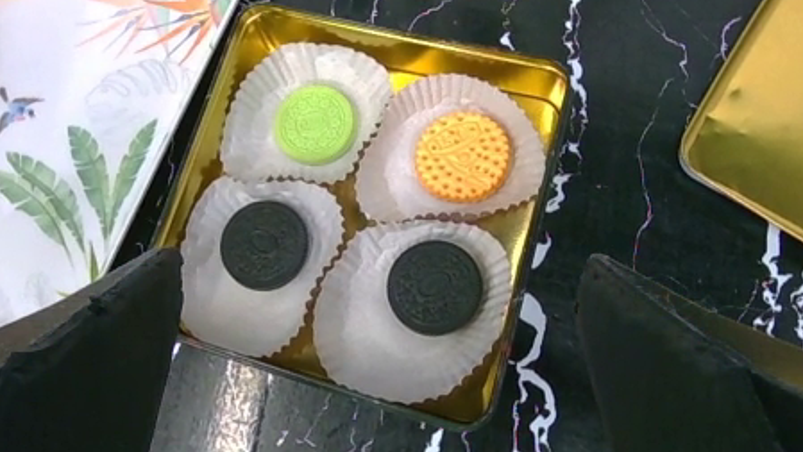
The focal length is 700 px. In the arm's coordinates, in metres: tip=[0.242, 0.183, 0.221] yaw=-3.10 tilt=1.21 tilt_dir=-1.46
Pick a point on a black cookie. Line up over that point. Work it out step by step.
Black cookie: pixel (433, 279)
Where the gripper would land: (453, 353)
Error right in the picture ≈ -0.008 m
Error up in the picture ≈ 0.034 m
Picture right, in the arm's axes = (cos(yaw), sin(yaw)) = (cos(-3.10), sin(-3.10)) = (-0.999, -0.042)
Picture up, in the arm's axes = (-sin(yaw), cos(yaw)) = (0.042, -0.999)
Move = error right × picture right + error up × picture up = -0.008 × (-0.999, -0.042) + 0.034 × (0.042, -0.999) = (0.009, -0.034) m
Goal = tip + move = (0.242, 0.183) + (0.009, -0.034) = (0.251, 0.149) m
Distance to move = √(0.009² + (-0.034)²) = 0.035 m
Lined up already (within 0.02 m)? 0.035 ≥ 0.02, so no
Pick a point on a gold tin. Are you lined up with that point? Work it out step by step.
Gold tin: pixel (533, 83)
Where the gripper would land: (453, 353)
Error right in the picture ≈ 0.046 m
Error up in the picture ≈ 0.126 m
Picture right, in the arm's axes = (cos(yaw), sin(yaw)) = (cos(-3.10), sin(-3.10)) = (-0.999, -0.042)
Picture up, in the arm's axes = (-sin(yaw), cos(yaw)) = (0.042, -0.999)
Move = error right × picture right + error up × picture up = 0.046 × (-0.999, -0.042) + 0.126 × (0.042, -0.999) = (-0.041, -0.128) m
Goal = tip + move = (0.242, 0.183) + (-0.041, -0.128) = (0.201, 0.055) m
Distance to move = √((-0.041)² + (-0.128)²) = 0.134 m
Lined up (within 0.02 m)? 0.134 ≥ 0.02, so no
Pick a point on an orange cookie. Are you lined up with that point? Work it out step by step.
Orange cookie: pixel (465, 147)
Where the gripper would land: (453, 353)
Error right in the picture ≈ 0.011 m
Error up in the picture ≈ 0.102 m
Picture right, in the arm's axes = (cos(yaw), sin(yaw)) = (cos(-3.10), sin(-3.10)) = (-0.999, -0.042)
Picture up, in the arm's axes = (-sin(yaw), cos(yaw)) = (0.042, -0.999)
Move = error right × picture right + error up × picture up = 0.011 × (-0.999, -0.042) + 0.102 × (0.042, -0.999) = (-0.007, -0.102) m
Goal = tip + move = (0.242, 0.183) + (-0.007, -0.102) = (0.235, 0.081) m
Distance to move = √((-0.007)² + (-0.102)²) = 0.102 m
Lined up (within 0.02 m)? 0.102 ≥ 0.02, so no
